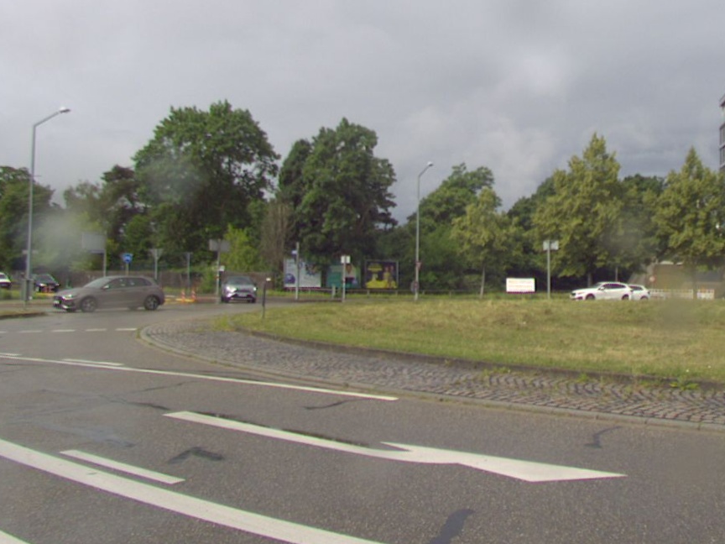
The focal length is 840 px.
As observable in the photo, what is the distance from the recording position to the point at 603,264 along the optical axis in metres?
64.7

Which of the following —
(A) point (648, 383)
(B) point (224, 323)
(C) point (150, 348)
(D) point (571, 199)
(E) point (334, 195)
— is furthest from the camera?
(E) point (334, 195)

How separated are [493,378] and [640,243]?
195 feet

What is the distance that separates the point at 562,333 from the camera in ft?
57.0

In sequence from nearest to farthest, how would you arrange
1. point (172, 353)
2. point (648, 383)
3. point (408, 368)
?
point (648, 383), point (408, 368), point (172, 353)

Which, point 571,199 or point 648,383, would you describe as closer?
point 648,383

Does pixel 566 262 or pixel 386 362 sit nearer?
pixel 386 362

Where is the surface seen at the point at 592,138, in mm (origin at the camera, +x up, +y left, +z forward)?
(10782, -19170, 67488)

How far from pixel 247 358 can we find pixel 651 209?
194ft

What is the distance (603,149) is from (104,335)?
53.9 metres

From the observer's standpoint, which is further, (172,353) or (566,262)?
(566,262)

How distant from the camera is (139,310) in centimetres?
3618

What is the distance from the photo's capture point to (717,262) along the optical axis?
213ft

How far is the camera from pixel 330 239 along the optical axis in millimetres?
77490

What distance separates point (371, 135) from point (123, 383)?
6674cm

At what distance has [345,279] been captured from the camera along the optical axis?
260 ft

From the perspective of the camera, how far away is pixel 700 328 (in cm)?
1832

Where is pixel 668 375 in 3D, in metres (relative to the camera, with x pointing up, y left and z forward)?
(-1.23, -3.74, 9.93)

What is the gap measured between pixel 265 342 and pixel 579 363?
7.34 meters

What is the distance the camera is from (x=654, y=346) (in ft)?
46.5

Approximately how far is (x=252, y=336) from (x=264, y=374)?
18.1ft

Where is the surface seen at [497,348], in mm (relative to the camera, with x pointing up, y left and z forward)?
(-1277, -2323, 14203)

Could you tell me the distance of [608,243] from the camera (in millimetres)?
64087
